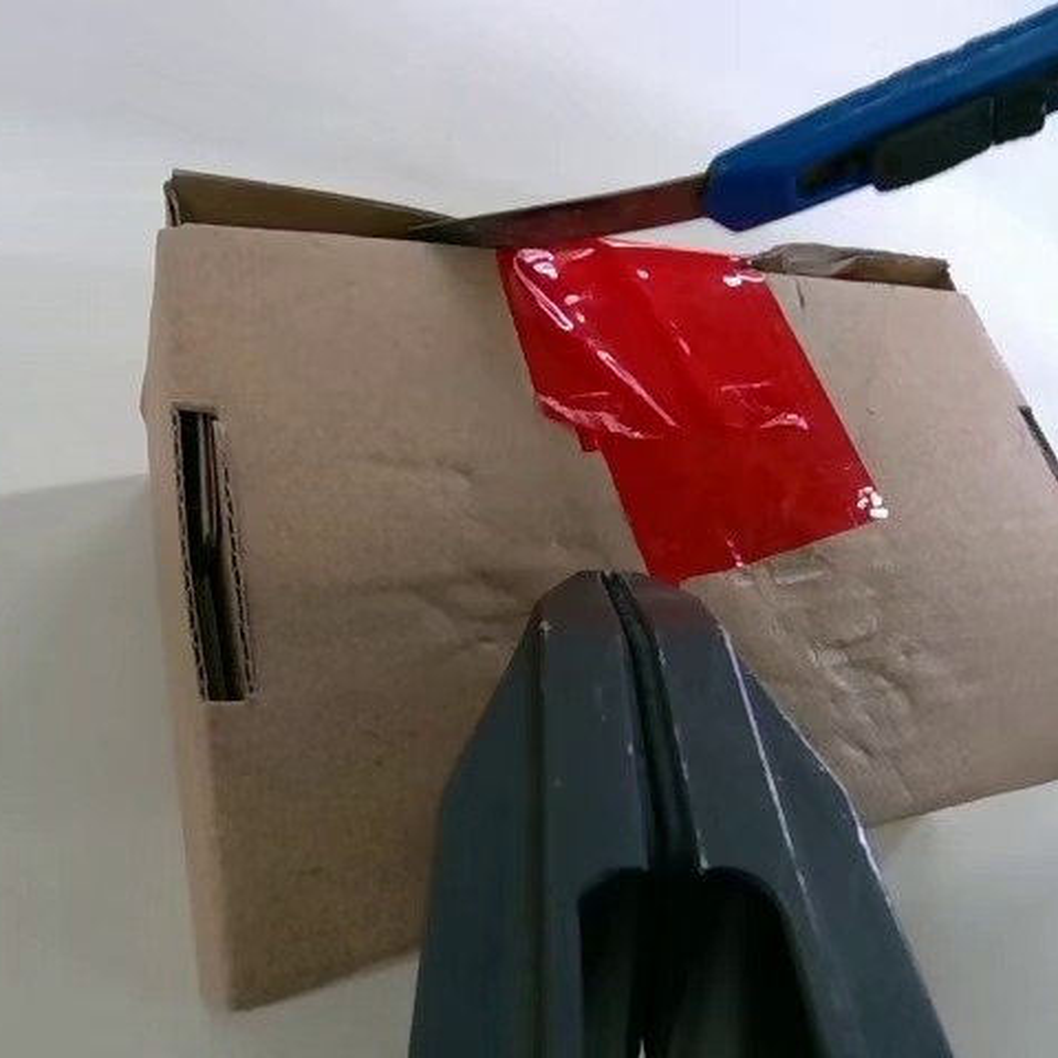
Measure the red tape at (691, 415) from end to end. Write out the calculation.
Real size ≈ 5.4 cm
Opposite edges: (599, 240), (766, 556)
Apparent size = √((766 − 599)² + (556 − 240)²) = 357 px
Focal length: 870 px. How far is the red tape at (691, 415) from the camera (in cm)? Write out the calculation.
Distance = focal length × real size ÷ apparent size = 870 × 5.4 ÷ 357 = 13.2 cm
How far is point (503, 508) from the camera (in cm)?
10.8
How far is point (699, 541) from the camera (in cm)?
11.7
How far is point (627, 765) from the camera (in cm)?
6.3
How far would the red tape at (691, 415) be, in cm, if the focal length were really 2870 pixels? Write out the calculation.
Distance = focal length × real size ÷ apparent size = 2870 × 5.4 ÷ 357 = 43.4 cm
